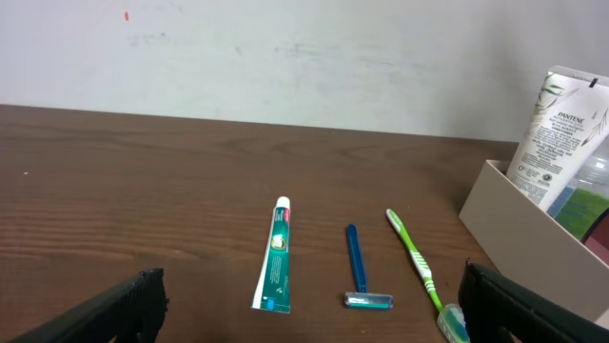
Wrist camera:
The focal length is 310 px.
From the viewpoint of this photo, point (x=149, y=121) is 557 mm away.
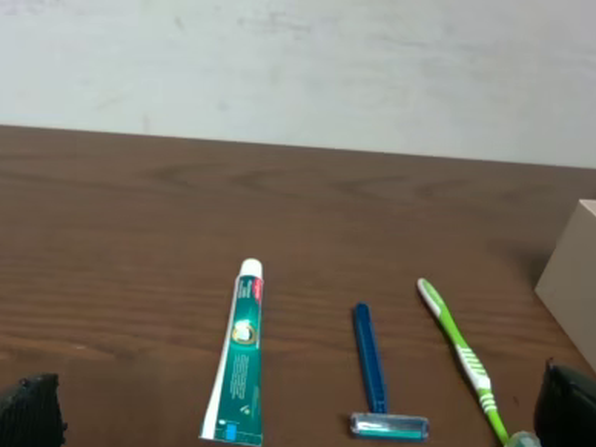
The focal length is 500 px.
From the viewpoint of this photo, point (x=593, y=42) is 591 mm away.
